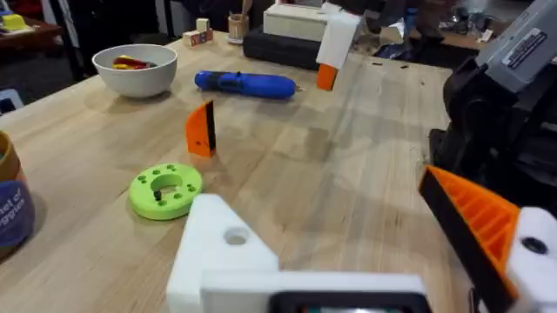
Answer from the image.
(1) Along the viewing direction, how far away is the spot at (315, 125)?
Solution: 57 cm.
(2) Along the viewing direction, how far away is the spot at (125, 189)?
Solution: 41 cm.
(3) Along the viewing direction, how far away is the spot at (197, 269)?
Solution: 12 cm.
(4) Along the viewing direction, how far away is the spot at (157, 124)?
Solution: 54 cm.
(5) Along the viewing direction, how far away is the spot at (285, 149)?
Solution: 51 cm.
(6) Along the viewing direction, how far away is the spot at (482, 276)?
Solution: 14 cm.
